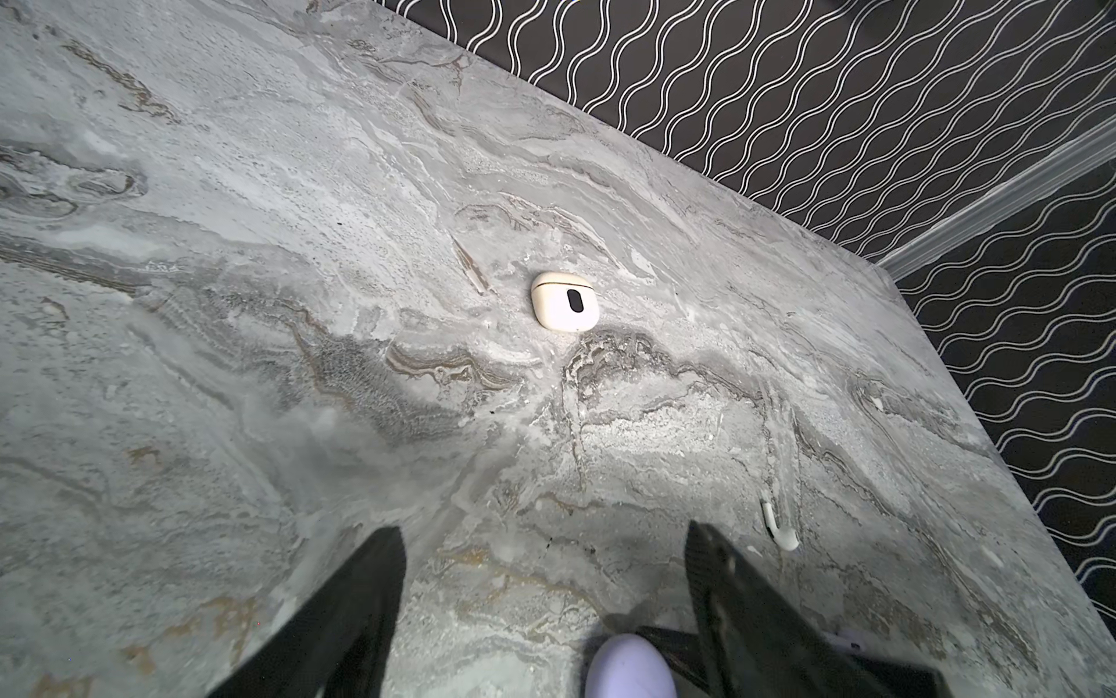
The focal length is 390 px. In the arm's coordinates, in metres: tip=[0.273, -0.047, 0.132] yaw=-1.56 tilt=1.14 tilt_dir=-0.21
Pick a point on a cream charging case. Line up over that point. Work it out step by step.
Cream charging case: pixel (564, 296)
Spot straight below the gripper: (430, 591)
Gap right in the picture ~ 0.063 m
Gap up in the picture ~ 0.171 m
Picture right, in the arm's axes = (cos(yaw), sin(yaw)) = (cos(-1.56), sin(-1.56)) = (0.011, -1.000)
Picture up, in the arm's axes = (-sin(yaw), cos(yaw)) = (1.000, 0.011)
Move = gap right * picture right + gap up * picture up = 0.063 * (0.011, -1.000) + 0.171 * (1.000, 0.011) = (0.172, -0.061) m
New position = tip + move = (0.273, -0.047) + (0.172, -0.061) = (0.445, -0.108) m
Distance to move = sqrt(0.172**2 + (-0.061)**2) = 0.182 m
Lined up before moving (within 0.02 m)? 0.182 >= 0.02, so no
